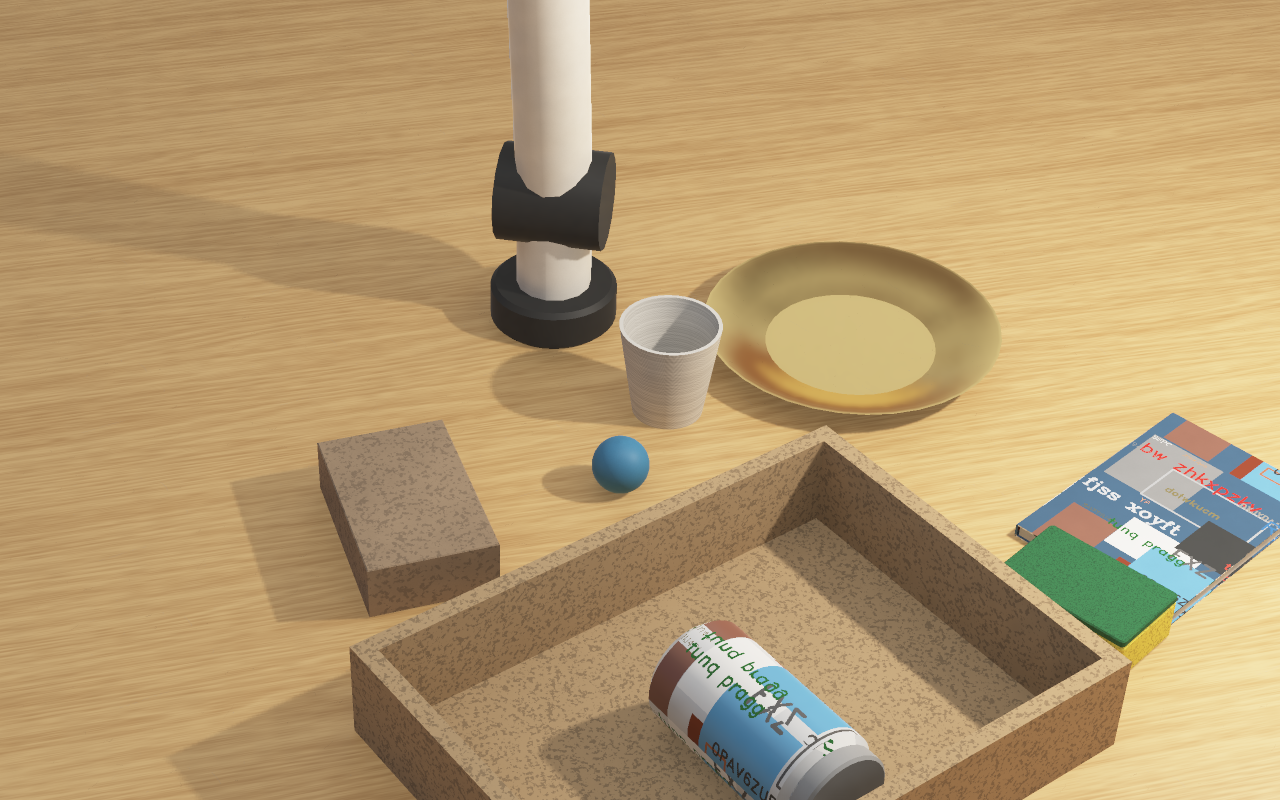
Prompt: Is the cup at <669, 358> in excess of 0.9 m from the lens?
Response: yes

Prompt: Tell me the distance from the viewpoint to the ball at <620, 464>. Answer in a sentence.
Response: Seen from the camera, the ball at <620, 464> lies at a depth of 1.69 m.

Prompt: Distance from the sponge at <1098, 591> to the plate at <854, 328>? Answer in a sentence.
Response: From the plate at <854, 328> to the sponge at <1098, 591> it is 0.38 m.

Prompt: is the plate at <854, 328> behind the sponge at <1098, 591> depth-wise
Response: yes

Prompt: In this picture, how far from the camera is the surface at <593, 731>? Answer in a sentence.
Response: In this image, the depth of the surface at <593, 731> is roughly 1.52 m.

